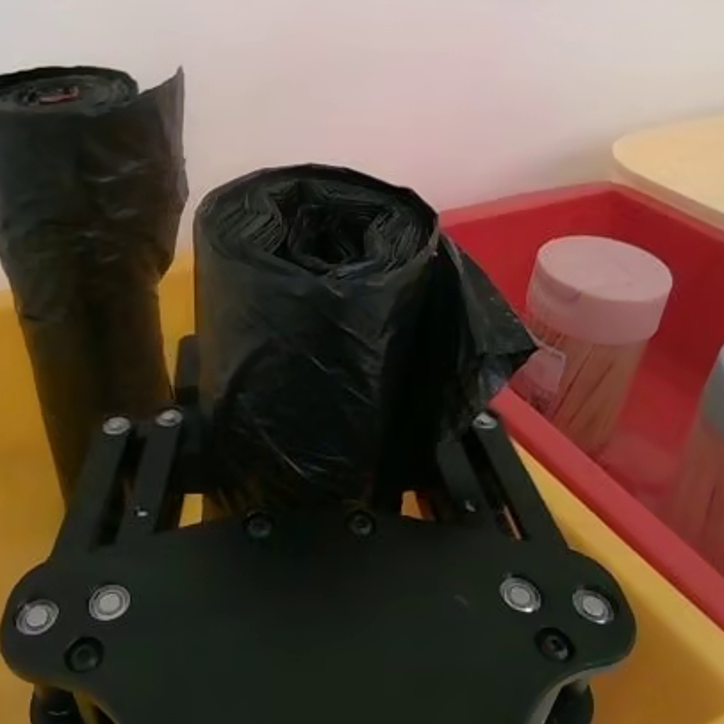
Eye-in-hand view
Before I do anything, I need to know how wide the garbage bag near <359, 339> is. 59 millimetres
